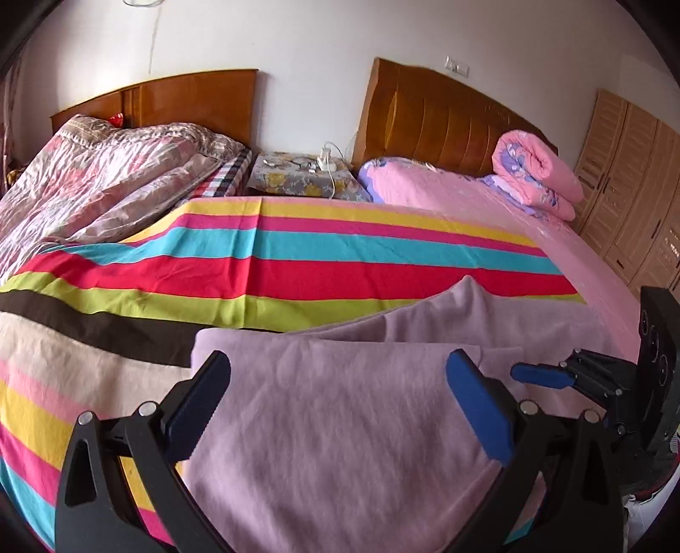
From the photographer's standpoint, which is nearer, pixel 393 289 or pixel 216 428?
pixel 216 428

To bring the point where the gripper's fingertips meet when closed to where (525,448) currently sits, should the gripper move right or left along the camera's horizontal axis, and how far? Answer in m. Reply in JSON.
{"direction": "right", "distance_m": 0.048}

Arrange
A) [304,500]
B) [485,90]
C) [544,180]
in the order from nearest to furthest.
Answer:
1. [304,500]
2. [544,180]
3. [485,90]

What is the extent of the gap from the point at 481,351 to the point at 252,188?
106.9cm

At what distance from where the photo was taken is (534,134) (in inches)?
53.68

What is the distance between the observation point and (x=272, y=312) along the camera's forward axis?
0.243 m

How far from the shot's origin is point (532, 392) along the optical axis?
0.206 metres

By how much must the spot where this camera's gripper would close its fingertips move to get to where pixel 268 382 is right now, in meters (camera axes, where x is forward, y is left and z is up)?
(0.034, 0.047, -0.035)

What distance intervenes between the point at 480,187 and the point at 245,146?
1302 millimetres

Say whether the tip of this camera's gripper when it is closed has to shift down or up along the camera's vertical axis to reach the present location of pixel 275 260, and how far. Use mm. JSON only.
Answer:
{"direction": "up", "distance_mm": 57}

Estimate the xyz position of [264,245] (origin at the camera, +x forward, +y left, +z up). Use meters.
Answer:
(0.325, 0.094, 0.043)

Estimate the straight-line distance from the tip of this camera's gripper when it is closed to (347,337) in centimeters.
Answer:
9.2

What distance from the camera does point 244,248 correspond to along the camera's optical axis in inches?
12.35

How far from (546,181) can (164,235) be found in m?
1.614

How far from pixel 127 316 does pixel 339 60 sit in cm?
147.2

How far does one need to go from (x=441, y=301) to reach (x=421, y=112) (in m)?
1.335

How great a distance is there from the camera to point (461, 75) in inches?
44.33

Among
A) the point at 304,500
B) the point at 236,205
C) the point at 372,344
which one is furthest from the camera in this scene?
the point at 236,205

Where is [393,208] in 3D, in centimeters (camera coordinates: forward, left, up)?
(47.8, -10.3, 13.5)

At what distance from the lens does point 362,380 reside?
0.179 metres

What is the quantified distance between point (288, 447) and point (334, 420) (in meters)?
0.036

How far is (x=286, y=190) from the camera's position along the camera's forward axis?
3.518ft

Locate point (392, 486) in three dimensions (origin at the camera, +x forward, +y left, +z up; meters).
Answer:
(0.138, -0.037, -0.142)

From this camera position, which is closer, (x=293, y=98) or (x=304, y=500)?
(x=304, y=500)

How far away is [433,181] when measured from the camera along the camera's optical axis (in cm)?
108.0

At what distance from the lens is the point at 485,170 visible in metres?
1.426

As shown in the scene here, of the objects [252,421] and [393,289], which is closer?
[252,421]
